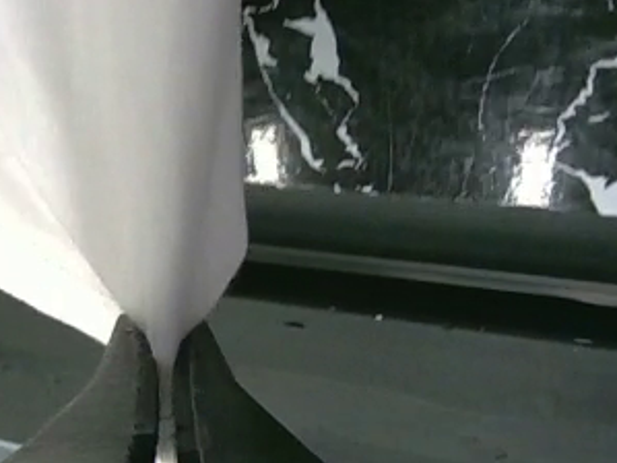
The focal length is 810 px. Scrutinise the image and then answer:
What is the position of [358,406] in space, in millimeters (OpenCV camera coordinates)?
(14, 53, 252)

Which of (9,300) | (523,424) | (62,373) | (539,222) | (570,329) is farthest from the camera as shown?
(62,373)

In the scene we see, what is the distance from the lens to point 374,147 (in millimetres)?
184

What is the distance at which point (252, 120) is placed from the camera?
18.6cm

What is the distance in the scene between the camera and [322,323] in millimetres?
230

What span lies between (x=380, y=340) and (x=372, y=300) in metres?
0.013

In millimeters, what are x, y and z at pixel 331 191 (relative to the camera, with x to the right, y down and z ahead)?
(5, -10, 197)

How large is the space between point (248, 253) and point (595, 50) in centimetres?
10.3

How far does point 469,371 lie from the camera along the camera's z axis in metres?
0.229

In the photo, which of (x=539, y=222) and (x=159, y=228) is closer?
(x=159, y=228)

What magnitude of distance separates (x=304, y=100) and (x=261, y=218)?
43 millimetres

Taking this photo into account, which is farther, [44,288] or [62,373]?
[62,373]

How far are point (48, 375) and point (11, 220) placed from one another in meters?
0.115

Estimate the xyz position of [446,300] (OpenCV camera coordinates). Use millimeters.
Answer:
(35, 18, 217)

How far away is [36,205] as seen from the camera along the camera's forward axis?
7.25 inches

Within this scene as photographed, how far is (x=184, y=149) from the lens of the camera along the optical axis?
144mm

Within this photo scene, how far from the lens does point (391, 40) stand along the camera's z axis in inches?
6.43

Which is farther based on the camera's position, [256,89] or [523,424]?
[523,424]

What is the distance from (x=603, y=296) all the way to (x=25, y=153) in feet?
0.460

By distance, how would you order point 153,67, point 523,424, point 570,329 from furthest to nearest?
point 523,424
point 570,329
point 153,67

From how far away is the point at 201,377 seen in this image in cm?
11.1

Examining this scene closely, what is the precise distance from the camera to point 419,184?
188 millimetres

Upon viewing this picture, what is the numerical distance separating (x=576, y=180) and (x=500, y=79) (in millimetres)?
30
